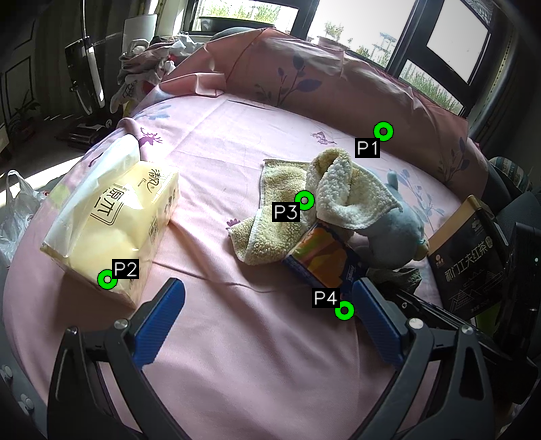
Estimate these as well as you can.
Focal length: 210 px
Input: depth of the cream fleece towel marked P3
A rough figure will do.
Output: approximately 20 centimetres
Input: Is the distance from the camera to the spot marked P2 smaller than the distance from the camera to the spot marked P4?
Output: yes
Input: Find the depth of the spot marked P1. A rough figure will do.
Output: approximately 48 centimetres
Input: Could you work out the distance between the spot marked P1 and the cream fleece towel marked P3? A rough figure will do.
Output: approximately 45 centimetres
